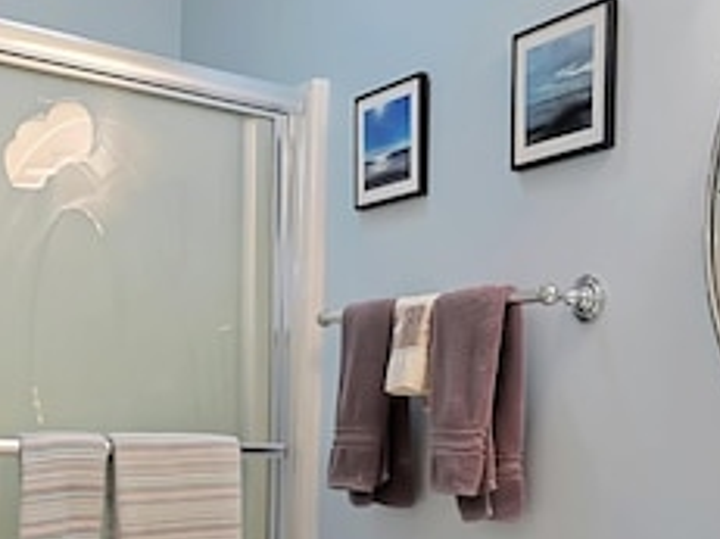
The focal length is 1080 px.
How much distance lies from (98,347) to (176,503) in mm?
317

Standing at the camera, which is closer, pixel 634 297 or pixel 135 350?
pixel 634 297

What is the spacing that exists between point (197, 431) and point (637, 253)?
3.09 ft

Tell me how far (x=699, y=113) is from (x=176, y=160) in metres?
1.04

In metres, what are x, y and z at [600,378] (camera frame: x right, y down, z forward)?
(0.34, 0.16, 1.51)

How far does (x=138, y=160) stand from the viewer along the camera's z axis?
2.06 metres

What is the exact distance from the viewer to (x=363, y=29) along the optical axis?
2.15 meters

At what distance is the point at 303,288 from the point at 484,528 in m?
0.70

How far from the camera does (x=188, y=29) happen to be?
2900 mm

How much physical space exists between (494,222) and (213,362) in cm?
66

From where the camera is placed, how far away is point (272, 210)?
221cm

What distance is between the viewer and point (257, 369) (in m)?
2.15

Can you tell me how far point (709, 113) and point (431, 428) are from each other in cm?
61

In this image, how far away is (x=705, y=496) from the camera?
134cm

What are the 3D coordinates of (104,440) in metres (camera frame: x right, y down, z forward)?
(-0.45, 0.30, 1.87)

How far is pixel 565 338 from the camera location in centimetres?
157

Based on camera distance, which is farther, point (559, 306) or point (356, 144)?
point (356, 144)

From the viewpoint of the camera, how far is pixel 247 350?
214 centimetres

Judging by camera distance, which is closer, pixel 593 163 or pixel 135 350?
pixel 593 163

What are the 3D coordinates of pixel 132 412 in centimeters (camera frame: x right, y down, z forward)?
(-42, 27, 197)

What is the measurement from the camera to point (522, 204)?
1.69 meters
